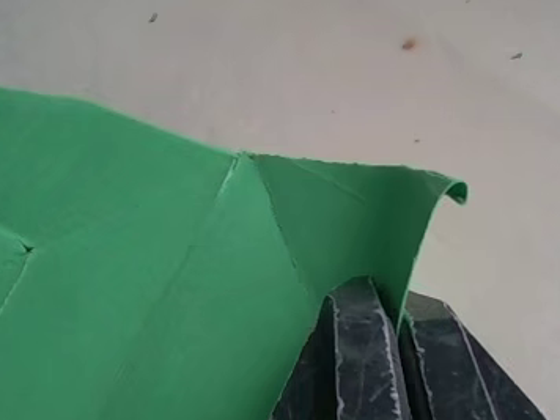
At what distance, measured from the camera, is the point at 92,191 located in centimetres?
14.5

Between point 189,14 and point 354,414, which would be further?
point 189,14

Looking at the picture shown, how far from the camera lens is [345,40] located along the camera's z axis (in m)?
0.151

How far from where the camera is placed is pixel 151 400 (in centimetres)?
11.1

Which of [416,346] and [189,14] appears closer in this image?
[416,346]

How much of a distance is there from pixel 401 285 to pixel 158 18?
0.119 m

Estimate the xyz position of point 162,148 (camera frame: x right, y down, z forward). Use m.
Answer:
(-0.027, -0.014, 0.148)

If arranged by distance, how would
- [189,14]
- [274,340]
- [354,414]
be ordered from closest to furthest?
[354,414] → [274,340] → [189,14]

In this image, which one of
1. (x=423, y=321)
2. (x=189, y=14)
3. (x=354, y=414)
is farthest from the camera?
(x=189, y=14)

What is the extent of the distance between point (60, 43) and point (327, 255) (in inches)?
4.61

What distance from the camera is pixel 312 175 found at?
128mm

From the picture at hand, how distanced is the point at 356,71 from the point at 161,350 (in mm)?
76

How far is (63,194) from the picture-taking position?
0.484 ft

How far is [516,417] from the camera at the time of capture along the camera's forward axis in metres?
0.063

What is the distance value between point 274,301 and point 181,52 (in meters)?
0.083

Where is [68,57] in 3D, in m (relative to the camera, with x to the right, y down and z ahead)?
(-0.059, -0.043, 0.181)

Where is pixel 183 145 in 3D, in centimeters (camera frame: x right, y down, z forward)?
(-2.2, -1.5, 14.7)

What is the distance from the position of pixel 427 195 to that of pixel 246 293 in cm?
3.8

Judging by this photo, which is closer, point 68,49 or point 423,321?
point 423,321

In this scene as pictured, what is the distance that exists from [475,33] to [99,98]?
0.095 meters

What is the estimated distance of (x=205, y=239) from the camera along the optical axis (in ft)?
0.410

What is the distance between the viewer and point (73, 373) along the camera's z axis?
12.0 cm

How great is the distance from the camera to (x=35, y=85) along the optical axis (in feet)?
0.586
